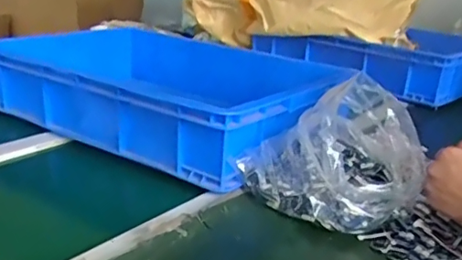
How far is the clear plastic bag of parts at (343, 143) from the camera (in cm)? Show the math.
Edge pixels: (268, 206), (403, 102)
Actual size ≈ 24.3 cm
Apparent size = √((403 − 268)² + (206 − 102)²) = 170 px
Focal length ≈ 520 px
Depth = focal length × actual size / apparent size = 520 × 24.3 / 170 = 74.3 cm
